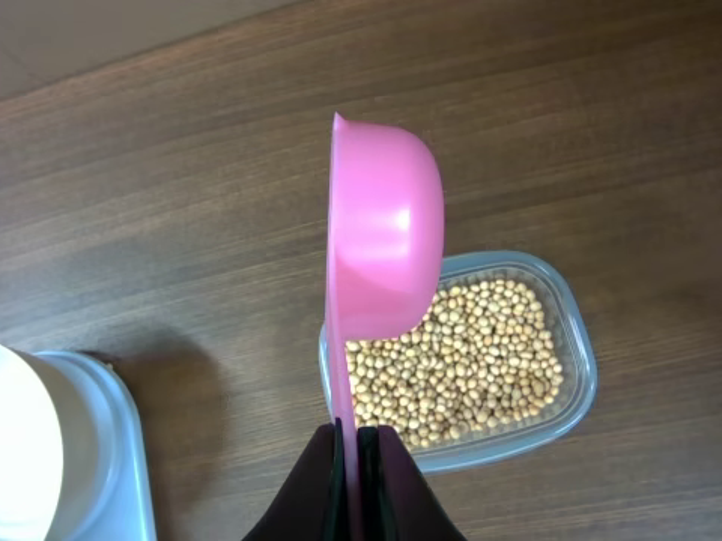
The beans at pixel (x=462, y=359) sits 32 centimetres from the camera.
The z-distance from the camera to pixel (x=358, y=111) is 42 centimetres.
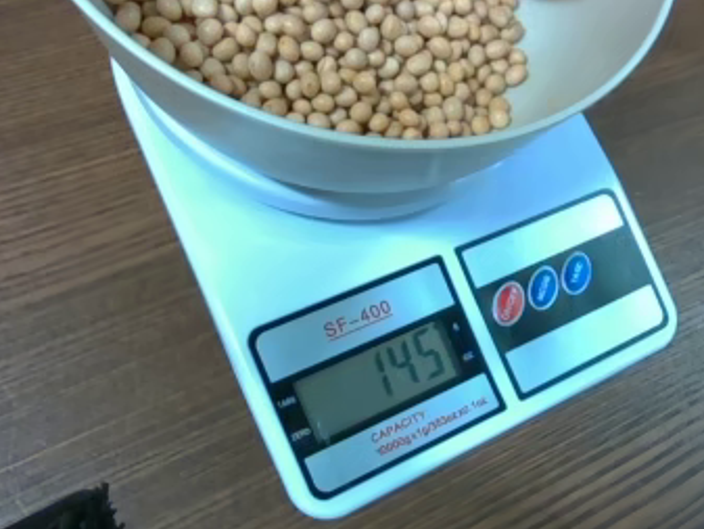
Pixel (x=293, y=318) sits 21 centimetres from the camera.
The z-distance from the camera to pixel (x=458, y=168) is 17 centimetres.
